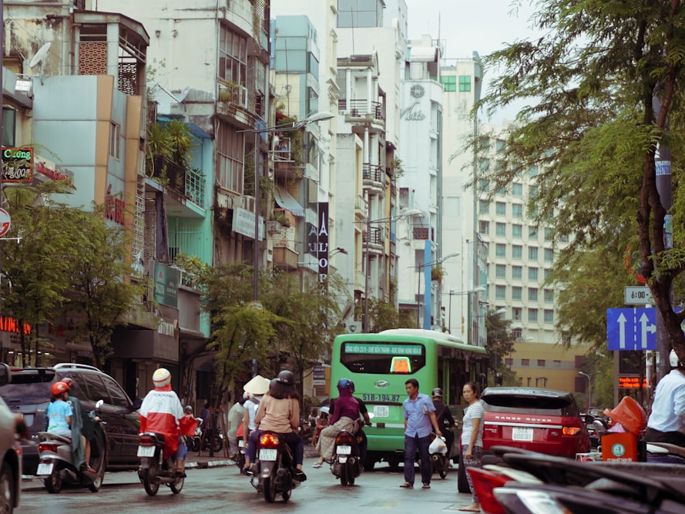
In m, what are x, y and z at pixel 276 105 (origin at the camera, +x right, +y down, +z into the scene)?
(-3.26, -7.47, 69.15)

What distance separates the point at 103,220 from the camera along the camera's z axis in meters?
33.5

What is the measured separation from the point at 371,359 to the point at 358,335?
26.8 inches

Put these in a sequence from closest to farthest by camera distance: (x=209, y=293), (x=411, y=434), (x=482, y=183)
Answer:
(x=411, y=434), (x=482, y=183), (x=209, y=293)

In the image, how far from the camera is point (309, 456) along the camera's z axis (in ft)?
137

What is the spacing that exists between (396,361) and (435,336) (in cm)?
187

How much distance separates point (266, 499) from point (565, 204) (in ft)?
35.2

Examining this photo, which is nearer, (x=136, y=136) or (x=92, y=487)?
(x=92, y=487)

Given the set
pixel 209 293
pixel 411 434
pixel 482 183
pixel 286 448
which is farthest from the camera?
pixel 209 293

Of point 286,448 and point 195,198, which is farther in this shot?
point 195,198

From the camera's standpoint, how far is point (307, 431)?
51832mm

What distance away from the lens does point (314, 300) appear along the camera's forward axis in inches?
2094

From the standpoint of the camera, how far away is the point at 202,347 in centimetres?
5054

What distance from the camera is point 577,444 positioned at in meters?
21.5

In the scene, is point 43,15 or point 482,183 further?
point 43,15

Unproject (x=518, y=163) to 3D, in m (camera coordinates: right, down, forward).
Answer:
(3.46, -1.83, 27.72)

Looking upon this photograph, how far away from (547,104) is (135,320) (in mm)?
24570

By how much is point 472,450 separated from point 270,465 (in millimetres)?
2696

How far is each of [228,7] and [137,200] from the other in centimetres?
1494

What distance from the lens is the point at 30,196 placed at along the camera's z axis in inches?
1185

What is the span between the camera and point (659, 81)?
1524 centimetres

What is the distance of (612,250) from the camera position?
25985 mm

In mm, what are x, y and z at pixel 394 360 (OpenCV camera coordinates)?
(1176, 2352, 32048)
